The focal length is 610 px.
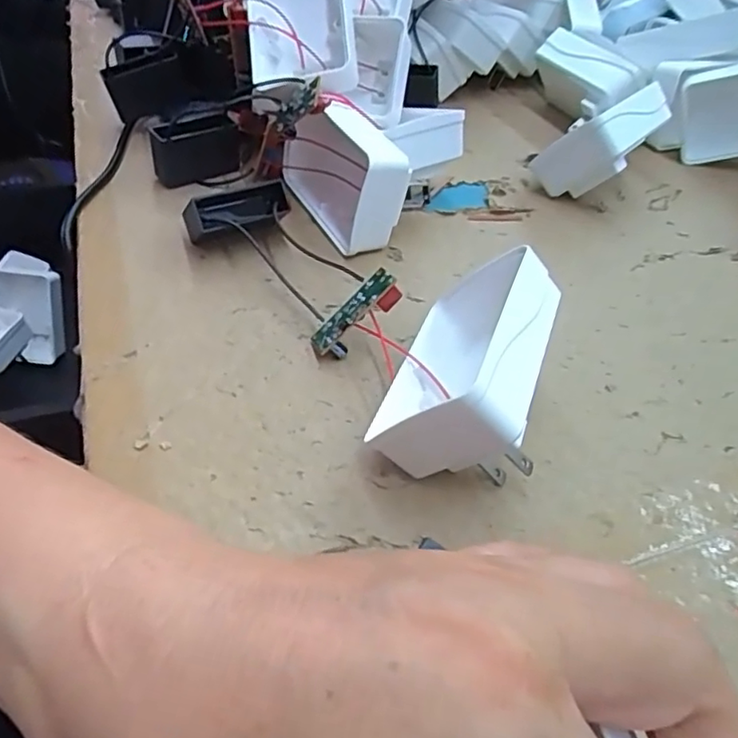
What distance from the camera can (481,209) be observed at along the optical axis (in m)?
0.36

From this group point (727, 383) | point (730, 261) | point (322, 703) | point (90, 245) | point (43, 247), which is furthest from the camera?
point (43, 247)

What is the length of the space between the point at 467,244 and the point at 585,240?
71 millimetres

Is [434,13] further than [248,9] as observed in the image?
Yes

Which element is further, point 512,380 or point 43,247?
point 43,247

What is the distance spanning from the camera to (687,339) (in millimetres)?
288

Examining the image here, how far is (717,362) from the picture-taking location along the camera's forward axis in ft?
0.91

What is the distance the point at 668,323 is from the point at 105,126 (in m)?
0.37

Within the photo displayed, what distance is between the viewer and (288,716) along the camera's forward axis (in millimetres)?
92

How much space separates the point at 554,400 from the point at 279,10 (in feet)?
0.84

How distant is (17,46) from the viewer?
0.88 m

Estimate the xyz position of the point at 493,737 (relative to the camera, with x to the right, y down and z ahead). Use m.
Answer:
(0.018, 0.054, 0.088)

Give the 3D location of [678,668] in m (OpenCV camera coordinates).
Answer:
(0.058, 0.056, 0.113)

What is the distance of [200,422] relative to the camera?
0.763 feet

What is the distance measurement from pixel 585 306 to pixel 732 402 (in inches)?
3.03

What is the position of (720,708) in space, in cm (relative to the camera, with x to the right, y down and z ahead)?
(6.5, 6.3, 11.3)

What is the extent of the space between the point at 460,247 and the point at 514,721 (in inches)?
10.65

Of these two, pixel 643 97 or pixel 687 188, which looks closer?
pixel 643 97

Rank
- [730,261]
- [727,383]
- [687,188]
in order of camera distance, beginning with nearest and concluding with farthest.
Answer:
[727,383], [730,261], [687,188]

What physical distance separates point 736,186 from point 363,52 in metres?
0.26

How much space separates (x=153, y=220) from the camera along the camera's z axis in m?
0.33

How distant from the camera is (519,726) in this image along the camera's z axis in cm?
9.0

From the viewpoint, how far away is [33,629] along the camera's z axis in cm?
11.2
